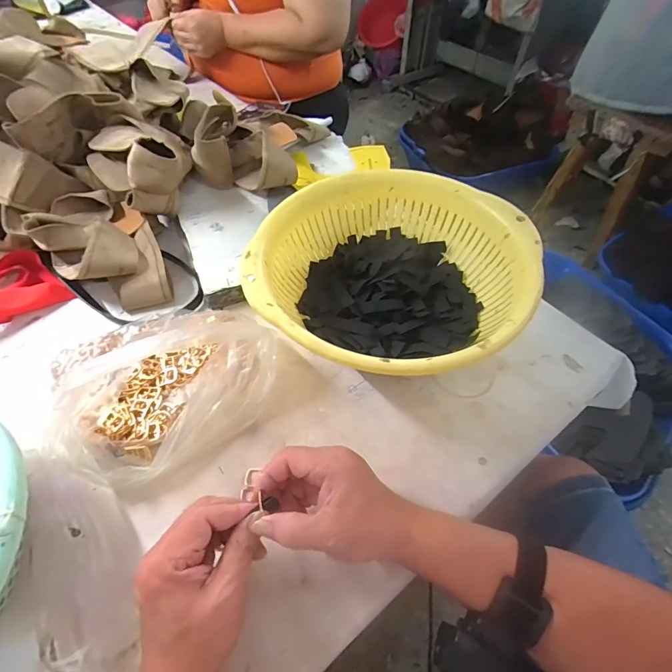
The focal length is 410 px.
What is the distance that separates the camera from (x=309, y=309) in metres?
0.460

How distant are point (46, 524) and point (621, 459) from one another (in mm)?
797

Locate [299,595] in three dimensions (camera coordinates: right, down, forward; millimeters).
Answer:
(-29, 208, 327)

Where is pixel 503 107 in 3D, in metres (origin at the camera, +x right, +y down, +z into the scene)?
(0.565, -0.772, 1.371)

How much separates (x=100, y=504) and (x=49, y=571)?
2.32 inches

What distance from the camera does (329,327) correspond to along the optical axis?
0.434 m

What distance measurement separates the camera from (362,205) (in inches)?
19.90

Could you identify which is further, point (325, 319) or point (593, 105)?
point (593, 105)

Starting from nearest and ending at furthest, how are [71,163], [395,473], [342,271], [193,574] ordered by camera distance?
[193,574] → [395,473] → [342,271] → [71,163]

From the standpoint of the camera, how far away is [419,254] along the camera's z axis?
0.494m

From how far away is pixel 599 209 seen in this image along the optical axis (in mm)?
1146

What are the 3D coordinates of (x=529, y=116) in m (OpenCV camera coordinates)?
(0.605, -0.689, 1.275)

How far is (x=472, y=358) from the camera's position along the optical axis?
1.097 ft

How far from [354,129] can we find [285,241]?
4.812 ft

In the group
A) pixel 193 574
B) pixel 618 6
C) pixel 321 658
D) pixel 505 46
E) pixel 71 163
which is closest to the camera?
pixel 193 574

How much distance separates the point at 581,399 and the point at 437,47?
1.822m

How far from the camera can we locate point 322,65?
92.5 centimetres

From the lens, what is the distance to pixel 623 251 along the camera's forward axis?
967 mm

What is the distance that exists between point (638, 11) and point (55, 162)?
118.7 cm

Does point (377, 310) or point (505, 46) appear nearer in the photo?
point (377, 310)

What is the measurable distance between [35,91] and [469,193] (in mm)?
558

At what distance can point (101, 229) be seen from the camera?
485 millimetres
